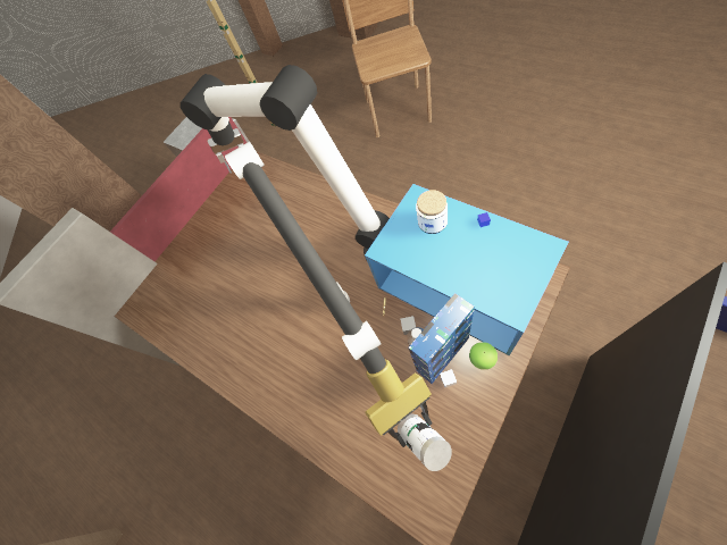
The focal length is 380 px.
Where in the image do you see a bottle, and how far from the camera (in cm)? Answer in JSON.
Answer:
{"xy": [425, 443], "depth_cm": 76.0}

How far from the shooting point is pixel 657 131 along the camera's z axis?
2265mm

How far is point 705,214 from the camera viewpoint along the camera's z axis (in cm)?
199.0

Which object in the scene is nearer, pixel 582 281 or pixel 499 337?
pixel 499 337

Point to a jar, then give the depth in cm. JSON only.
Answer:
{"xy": [432, 211], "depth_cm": 103.5}

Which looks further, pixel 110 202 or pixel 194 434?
pixel 194 434

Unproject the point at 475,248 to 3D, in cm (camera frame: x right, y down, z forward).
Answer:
(32.2, -7.0, 108.1)

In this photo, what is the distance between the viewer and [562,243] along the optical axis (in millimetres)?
1035

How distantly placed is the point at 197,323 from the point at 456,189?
1693 millimetres

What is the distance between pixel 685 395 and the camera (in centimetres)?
82.4

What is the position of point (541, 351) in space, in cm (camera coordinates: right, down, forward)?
(87.7, 39.0, 185.5)

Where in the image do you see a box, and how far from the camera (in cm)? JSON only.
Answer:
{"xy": [442, 337], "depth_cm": 93.8}

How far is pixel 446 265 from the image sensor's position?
1075mm

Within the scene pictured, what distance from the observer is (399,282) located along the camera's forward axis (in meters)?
1.35

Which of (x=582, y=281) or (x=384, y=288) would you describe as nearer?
(x=384, y=288)

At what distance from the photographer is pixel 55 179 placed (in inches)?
61.08

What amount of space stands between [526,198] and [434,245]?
1.41m

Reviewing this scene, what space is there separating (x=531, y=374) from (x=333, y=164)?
144.3 cm

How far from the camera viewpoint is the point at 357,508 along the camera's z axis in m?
1.72

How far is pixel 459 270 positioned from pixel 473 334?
0.27 meters
